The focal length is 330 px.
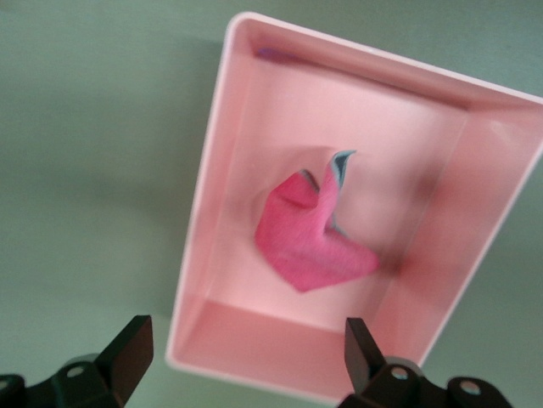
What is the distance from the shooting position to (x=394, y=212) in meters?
0.363

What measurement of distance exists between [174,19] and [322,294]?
34.0 centimetres

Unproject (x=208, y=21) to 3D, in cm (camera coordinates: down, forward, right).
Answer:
(-17.4, 30.9, -6.2)

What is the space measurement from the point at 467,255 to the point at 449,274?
0.086ft

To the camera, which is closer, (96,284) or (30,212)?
(30,212)

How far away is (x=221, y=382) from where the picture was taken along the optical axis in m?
0.466

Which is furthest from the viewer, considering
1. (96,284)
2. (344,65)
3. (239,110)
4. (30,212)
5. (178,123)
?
(96,284)

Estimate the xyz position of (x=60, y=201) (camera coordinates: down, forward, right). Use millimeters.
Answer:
(-5, 380, -248)

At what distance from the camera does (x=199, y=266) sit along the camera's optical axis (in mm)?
349

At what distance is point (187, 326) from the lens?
0.358 meters

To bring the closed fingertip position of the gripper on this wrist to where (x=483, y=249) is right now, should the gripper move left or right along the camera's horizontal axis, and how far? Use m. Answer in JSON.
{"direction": "right", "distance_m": 0.182}

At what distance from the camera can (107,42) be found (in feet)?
1.047

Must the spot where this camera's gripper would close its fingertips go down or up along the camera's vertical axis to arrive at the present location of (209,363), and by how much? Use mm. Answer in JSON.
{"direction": "down", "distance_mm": 102}

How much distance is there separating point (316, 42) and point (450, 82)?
0.106 metres

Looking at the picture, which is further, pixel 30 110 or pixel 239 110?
pixel 30 110

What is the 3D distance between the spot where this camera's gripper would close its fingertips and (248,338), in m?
0.233

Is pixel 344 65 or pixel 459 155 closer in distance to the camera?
pixel 344 65

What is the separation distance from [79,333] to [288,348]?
292mm

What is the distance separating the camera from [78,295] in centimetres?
42.4

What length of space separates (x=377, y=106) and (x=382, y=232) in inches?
5.45

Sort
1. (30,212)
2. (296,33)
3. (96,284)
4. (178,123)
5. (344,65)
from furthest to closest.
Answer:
(96,284)
(30,212)
(178,123)
(344,65)
(296,33)

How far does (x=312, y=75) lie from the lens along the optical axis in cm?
31.9

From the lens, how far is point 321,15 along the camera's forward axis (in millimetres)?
303

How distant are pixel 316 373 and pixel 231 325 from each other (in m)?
0.111

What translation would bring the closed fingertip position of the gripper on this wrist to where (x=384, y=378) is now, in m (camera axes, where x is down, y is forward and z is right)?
(-0.005, -0.062, 0.046)

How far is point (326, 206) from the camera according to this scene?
10.94 inches

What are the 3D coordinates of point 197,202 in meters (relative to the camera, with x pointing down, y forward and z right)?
(-0.002, 0.266, -0.062)
